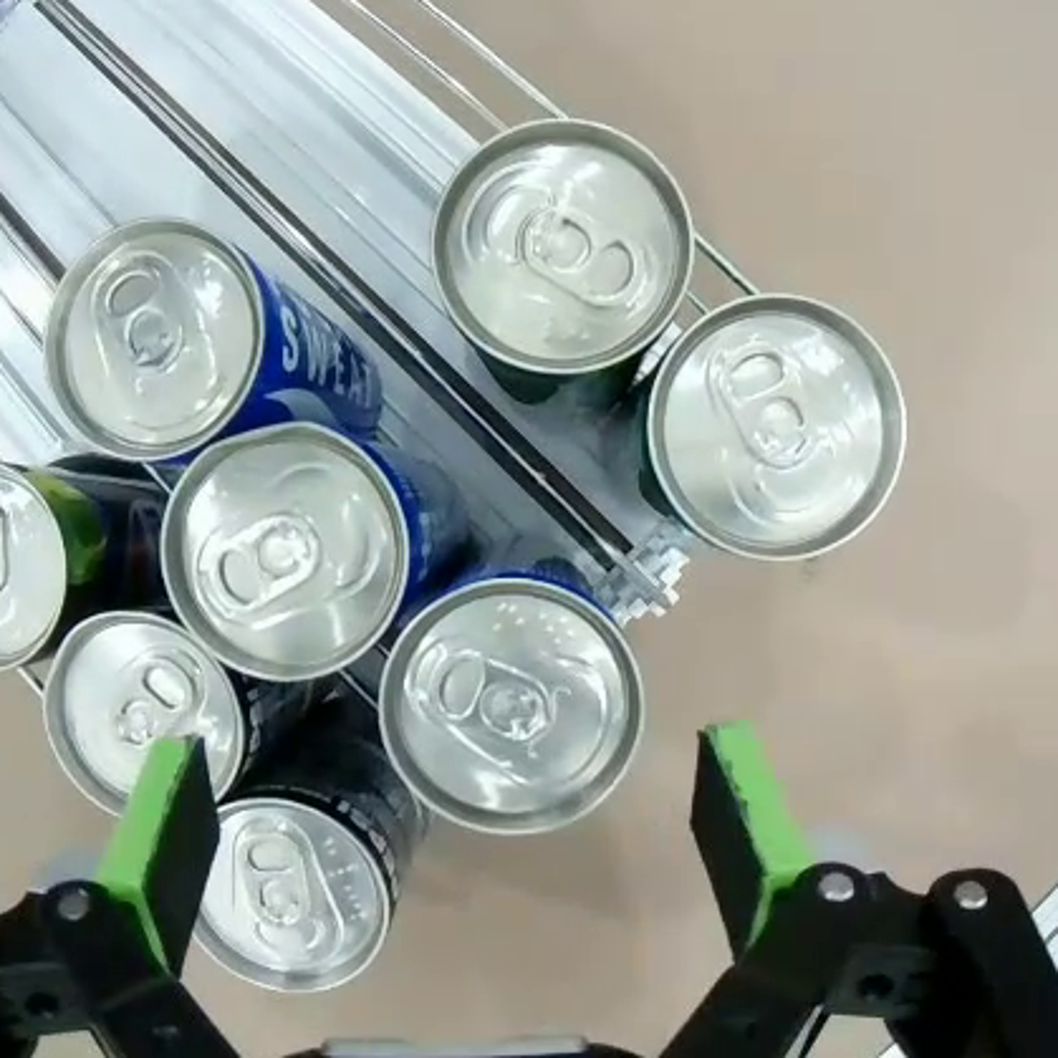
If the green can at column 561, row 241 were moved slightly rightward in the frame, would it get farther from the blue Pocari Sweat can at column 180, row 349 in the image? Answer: yes
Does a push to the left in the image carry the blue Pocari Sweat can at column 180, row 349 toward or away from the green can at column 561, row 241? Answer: away from
